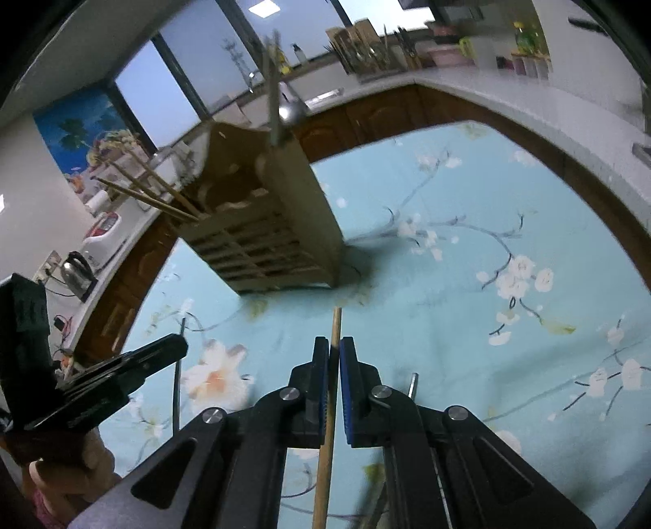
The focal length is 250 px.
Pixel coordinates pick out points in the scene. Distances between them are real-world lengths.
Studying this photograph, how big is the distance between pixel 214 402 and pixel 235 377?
37 millimetres

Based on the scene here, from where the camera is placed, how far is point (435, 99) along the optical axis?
2.281 ft

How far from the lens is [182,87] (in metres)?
1.328

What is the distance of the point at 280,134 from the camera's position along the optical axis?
0.594 ft

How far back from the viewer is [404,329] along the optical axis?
186 mm

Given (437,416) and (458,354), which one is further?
(458,354)

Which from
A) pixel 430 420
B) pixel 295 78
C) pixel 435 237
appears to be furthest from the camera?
pixel 295 78

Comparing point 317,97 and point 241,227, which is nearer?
point 241,227

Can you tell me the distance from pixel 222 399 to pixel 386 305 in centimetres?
18.2

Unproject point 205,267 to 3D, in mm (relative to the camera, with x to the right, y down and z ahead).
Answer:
(-223, -21, 407)

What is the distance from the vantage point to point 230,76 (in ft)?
4.339

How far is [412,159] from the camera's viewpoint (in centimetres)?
35.5

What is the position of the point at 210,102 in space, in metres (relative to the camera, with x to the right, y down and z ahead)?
(-0.960, -1.417, 1.466)

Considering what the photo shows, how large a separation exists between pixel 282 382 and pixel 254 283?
124 millimetres

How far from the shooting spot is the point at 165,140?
5.428 feet

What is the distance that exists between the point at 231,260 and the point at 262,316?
0.070 metres

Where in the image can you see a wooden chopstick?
(335, 326)

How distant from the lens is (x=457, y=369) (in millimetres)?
148
